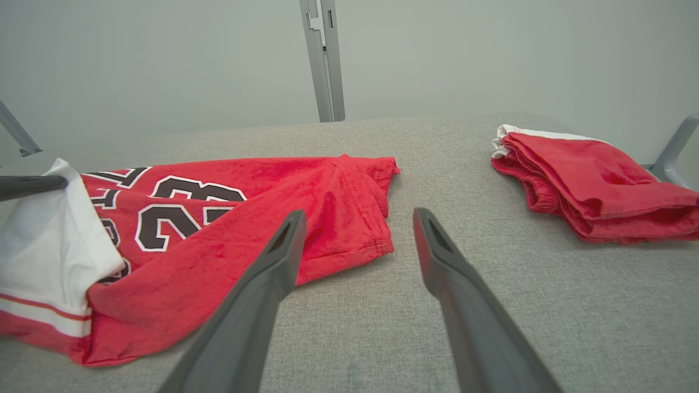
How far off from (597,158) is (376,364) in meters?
0.321

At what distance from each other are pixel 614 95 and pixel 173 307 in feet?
3.318

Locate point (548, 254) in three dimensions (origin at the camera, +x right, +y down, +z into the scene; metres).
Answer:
(0.170, 0.050, 0.224)

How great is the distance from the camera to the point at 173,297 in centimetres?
18.6

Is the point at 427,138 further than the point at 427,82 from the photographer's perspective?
No

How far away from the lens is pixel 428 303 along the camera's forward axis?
20.0cm

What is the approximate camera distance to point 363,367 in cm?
17.5

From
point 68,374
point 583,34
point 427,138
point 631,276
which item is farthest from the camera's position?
point 583,34

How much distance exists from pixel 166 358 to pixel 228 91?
0.690m

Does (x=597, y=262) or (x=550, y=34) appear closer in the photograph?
(x=597, y=262)

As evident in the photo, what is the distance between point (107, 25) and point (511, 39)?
97.5cm

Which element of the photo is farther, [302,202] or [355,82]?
[355,82]

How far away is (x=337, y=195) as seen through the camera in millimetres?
229

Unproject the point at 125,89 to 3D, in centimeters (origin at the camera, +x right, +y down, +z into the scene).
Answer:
(-61.8, -29.4, 72.2)

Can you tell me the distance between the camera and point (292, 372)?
175mm

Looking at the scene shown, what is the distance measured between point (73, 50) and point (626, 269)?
1138 millimetres

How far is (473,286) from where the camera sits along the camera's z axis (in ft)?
0.234

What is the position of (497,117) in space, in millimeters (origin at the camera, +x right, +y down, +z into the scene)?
(249, -129, 443)

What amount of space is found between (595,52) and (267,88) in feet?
2.677

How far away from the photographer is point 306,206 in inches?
9.01

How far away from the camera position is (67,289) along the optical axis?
0.180 meters

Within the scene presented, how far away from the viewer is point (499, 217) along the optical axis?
10.10 inches

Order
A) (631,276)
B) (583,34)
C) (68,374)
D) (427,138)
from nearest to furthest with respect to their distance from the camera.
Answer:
(68,374) < (631,276) < (427,138) < (583,34)
